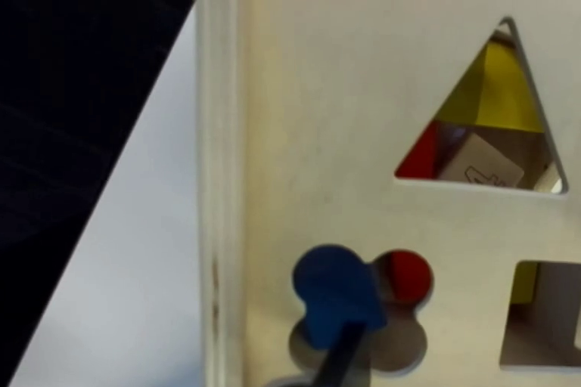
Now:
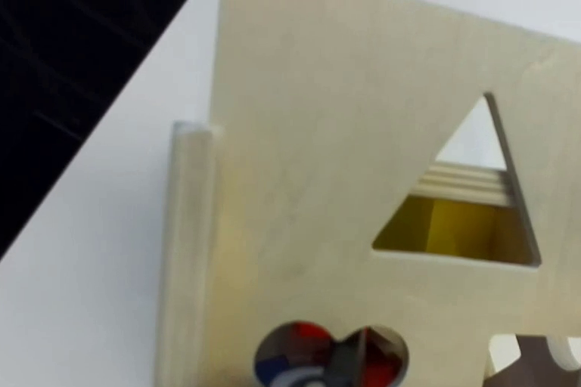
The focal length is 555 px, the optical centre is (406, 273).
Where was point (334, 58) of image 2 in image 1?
out of view
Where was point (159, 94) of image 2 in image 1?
out of view
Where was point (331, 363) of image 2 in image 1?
on the gripper
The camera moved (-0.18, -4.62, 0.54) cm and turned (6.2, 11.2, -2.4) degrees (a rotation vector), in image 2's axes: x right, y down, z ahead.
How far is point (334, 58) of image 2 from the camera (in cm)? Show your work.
Match in image 1: out of view, so can't triangulate
Estimated depth ≈ 12.5 cm
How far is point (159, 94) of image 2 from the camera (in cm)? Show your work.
Match in image 1: out of view, so can't triangulate
Estimated depth ≈ 22.5 cm
